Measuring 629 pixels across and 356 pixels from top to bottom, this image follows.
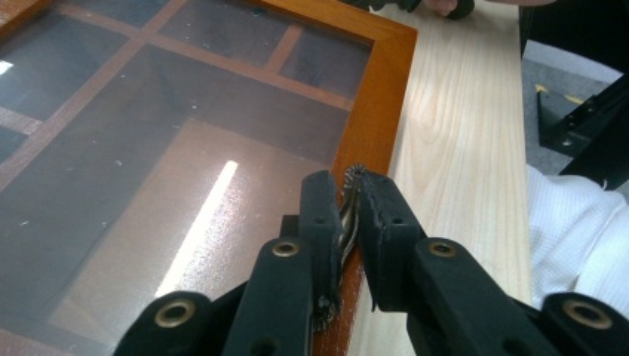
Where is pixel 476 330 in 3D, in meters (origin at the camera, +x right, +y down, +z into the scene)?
(0.026, 0.024, 0.051)

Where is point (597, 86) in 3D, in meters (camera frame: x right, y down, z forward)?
(1.395, -0.453, 1.579)

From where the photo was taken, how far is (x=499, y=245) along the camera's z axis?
0.194m

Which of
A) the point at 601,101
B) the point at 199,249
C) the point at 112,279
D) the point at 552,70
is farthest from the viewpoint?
the point at 552,70

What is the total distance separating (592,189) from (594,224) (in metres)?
0.060

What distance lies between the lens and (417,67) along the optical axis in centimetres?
26.6

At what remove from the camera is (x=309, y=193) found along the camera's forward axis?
3.73 inches

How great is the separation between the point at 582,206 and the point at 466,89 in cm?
12.9

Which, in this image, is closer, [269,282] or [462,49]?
[269,282]

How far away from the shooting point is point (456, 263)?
0.220ft

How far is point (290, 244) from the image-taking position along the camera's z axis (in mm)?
74

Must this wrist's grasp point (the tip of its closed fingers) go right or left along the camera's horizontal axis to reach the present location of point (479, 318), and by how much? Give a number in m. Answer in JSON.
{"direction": "right", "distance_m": 0.018}

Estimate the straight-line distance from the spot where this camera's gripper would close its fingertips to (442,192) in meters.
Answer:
0.117

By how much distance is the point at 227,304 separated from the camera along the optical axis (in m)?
0.067

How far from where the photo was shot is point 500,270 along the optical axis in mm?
185

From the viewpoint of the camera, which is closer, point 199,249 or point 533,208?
point 199,249

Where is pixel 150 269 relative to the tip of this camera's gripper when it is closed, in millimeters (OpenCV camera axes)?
(-77, 30, 19)

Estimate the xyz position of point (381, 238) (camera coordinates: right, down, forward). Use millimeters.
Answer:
(16, 14, 77)

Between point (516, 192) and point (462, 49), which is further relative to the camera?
point (462, 49)

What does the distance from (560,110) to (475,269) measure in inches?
68.55

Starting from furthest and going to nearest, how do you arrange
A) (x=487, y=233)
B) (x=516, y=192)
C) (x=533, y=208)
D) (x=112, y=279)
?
(x=533, y=208) → (x=516, y=192) → (x=487, y=233) → (x=112, y=279)

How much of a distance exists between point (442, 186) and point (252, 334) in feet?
0.602

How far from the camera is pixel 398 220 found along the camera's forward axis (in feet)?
0.259

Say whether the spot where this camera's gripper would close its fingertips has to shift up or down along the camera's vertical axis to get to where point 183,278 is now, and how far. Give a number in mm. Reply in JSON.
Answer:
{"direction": "down", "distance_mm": 34}

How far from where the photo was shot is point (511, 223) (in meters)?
0.203

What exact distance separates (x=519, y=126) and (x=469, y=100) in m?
0.044
